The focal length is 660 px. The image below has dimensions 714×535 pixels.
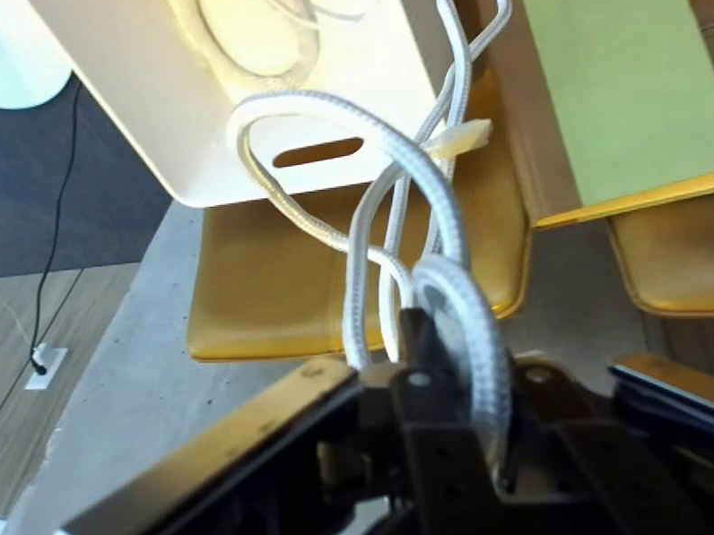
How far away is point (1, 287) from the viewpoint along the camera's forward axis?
2.287 meters

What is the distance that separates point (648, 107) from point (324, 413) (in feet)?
1.500

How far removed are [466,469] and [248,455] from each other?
0.034 m

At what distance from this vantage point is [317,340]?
23.33 inches

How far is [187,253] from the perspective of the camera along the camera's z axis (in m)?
1.009

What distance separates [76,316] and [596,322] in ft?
5.752

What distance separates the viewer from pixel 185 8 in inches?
25.82

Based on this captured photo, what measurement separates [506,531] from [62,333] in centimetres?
213.6

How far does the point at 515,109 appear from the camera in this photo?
1.760 feet

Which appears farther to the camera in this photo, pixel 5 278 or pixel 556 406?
pixel 5 278

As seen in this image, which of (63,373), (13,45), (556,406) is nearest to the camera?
(556,406)

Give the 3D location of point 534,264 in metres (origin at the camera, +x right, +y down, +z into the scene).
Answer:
(0.204, -0.003, 0.770)

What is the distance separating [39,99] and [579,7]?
61.74 inches

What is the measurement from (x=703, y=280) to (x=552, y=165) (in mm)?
134

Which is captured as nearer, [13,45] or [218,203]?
[218,203]

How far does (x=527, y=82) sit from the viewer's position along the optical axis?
53.5cm

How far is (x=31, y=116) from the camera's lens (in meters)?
1.771

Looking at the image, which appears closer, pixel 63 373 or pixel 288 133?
pixel 288 133

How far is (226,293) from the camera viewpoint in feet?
2.195

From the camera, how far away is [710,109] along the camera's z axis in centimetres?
47.7

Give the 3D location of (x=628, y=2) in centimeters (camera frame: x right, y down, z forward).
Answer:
(20.6, -20.2, 51.5)

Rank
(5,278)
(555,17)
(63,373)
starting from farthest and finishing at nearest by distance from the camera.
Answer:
(5,278) → (63,373) → (555,17)

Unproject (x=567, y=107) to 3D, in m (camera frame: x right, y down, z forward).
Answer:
(0.162, -0.124, 0.518)
